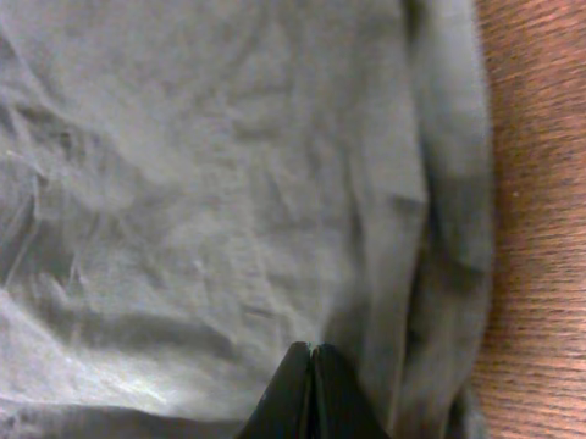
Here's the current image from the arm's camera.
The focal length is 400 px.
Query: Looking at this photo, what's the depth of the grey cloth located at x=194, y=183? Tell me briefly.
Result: Roughly 5.0 inches from the viewpoint.
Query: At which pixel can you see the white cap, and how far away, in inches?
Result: No white cap in view, so I can't say.
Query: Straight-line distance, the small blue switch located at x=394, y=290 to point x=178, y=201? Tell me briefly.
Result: The camera can't see the small blue switch from here.
